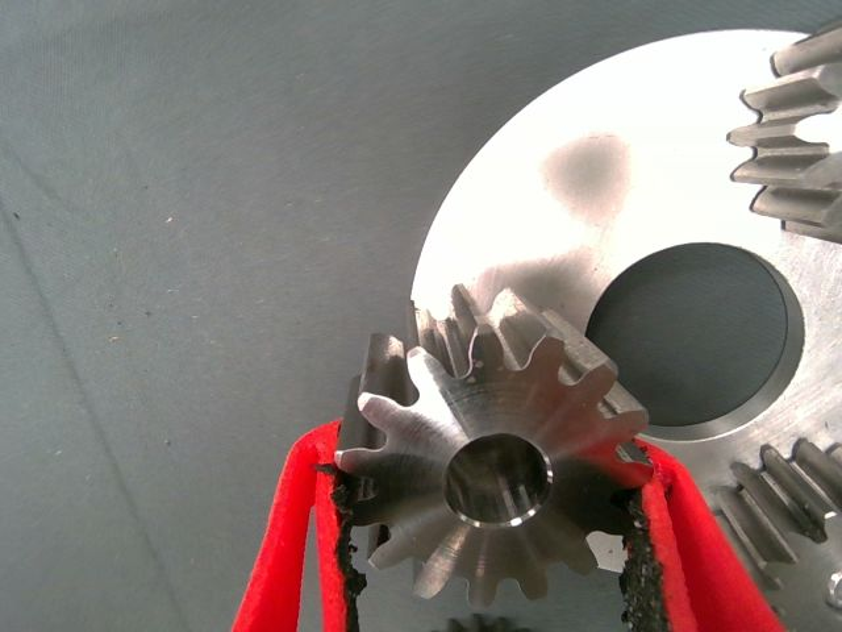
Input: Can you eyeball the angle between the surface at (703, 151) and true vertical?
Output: 89 deg
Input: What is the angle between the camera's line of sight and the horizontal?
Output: 72 deg
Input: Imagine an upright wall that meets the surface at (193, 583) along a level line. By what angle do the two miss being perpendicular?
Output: 0 deg
